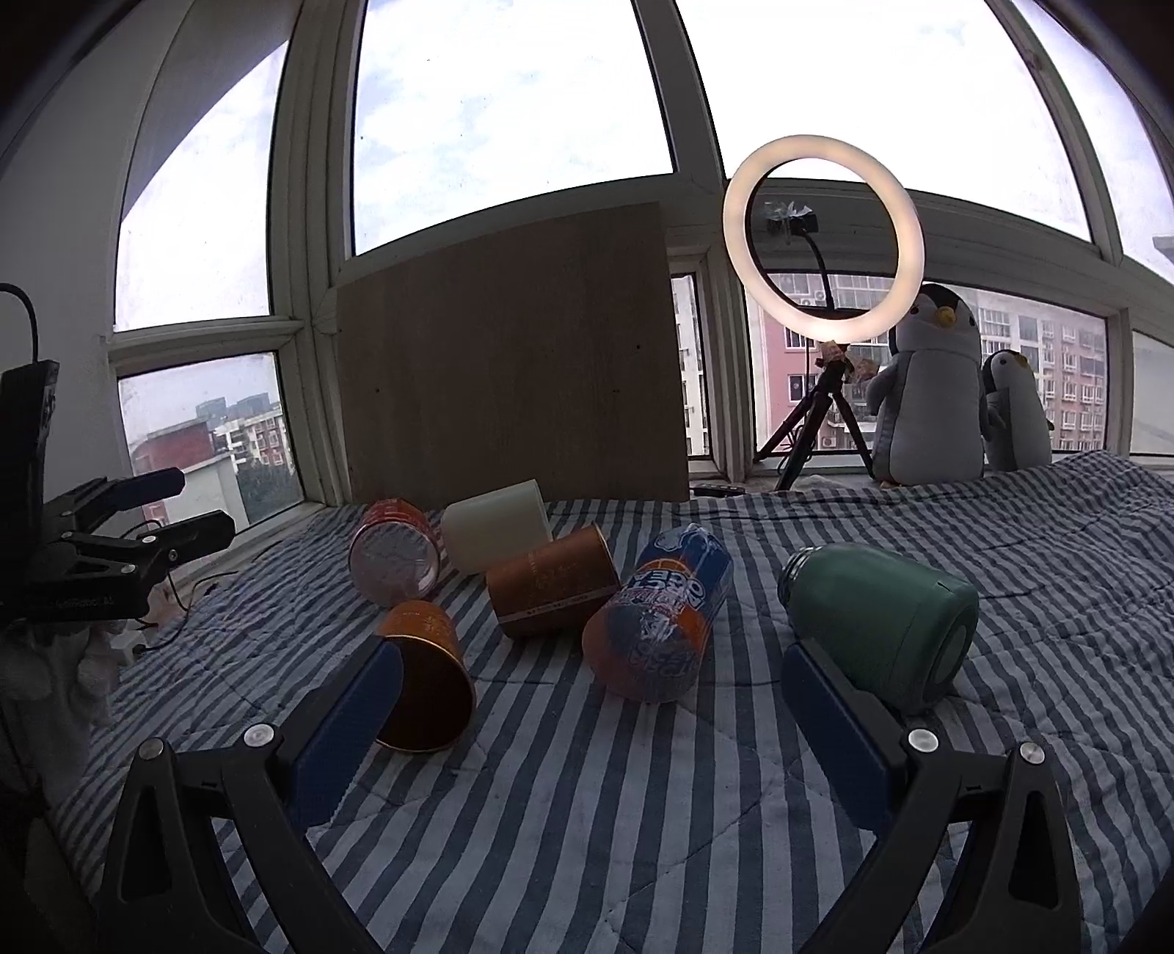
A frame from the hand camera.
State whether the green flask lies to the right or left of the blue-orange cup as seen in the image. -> right
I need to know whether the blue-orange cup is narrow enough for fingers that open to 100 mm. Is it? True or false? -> True.
